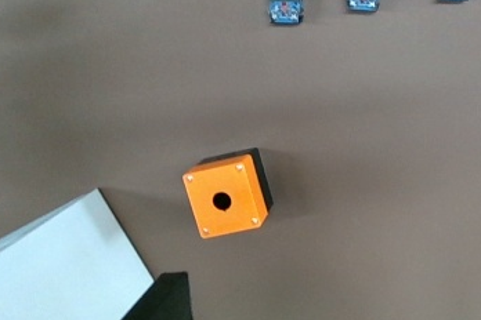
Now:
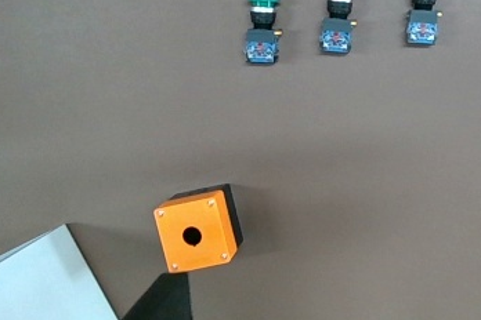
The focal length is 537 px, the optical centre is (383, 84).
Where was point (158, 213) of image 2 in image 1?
[187, 178]
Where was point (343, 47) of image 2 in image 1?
[371, 5]
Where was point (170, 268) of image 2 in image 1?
[201, 234]
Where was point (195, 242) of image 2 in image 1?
[225, 207]
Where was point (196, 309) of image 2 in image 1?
[230, 271]
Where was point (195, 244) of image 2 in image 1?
[225, 209]
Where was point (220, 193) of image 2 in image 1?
[248, 158]
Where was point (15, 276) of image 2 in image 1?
[51, 241]
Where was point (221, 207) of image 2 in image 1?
[250, 172]
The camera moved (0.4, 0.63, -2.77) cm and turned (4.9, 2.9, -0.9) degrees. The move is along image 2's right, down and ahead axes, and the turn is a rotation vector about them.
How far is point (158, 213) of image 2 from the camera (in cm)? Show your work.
Match in image 1: (187, 178)
Lens distortion: small
Corrected for the turn = (187, 178) rotated by (-4.9, -2.9, 0.9) degrees = (150, 225)
Disparity in y = 225 − 213 = 12 px
Pixels from centre = 225 − 84 = 141 px
Depth = (focal length × move down − pixels from centre × move ahead) ÷ disparity = (537 × 0.63 − 141 × (-2.77)) ÷ 12 = (338.31 − (-390.57)) ÷ 12 = 728.88 ÷ 12 = 60.7 cm
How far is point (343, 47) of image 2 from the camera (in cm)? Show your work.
Match in image 1: (371, 5)
Lens distortion: small
Corrected for the turn = (371, 5) rotated by (-4.9, -2.9, 0.9) degrees = (345, 51)
Disparity in y = 51 − 47 = 4 px, too small to triangulate
Depth by eye ≈ 62.0 cm
